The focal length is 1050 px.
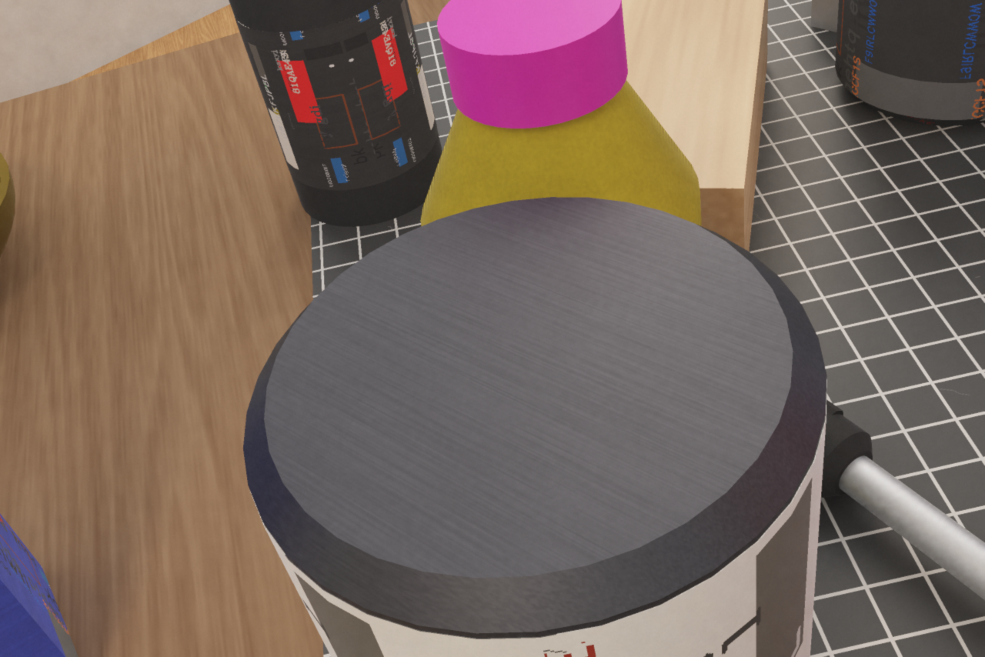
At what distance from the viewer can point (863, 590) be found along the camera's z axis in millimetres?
222

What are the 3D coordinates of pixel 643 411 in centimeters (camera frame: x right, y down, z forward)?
(1.7, 1.0, 12.1)

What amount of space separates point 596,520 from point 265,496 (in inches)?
1.59

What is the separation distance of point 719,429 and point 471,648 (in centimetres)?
3.6

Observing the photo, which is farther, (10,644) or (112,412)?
(112,412)

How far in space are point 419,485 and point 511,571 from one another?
1.7 centimetres

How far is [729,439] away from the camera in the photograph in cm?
11.6

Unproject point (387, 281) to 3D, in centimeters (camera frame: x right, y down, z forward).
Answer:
(-1.5, -0.7, 14.7)

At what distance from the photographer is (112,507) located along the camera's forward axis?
27.6cm

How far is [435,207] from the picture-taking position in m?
0.19

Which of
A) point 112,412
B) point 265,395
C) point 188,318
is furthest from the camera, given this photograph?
point 188,318

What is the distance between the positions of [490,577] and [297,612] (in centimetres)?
14.7

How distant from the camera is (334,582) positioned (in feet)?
0.38

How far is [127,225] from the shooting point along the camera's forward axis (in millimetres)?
376

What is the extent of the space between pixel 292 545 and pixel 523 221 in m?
0.06

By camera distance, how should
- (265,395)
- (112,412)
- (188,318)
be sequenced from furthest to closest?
1. (188,318)
2. (112,412)
3. (265,395)

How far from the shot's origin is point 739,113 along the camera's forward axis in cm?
29.6

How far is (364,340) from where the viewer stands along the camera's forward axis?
0.455 ft

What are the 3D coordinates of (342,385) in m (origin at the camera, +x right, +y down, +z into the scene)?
(-0.019, 0.007, 0.133)

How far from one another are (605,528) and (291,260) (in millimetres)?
250

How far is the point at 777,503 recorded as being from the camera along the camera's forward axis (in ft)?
0.37

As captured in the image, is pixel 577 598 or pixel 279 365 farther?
pixel 279 365
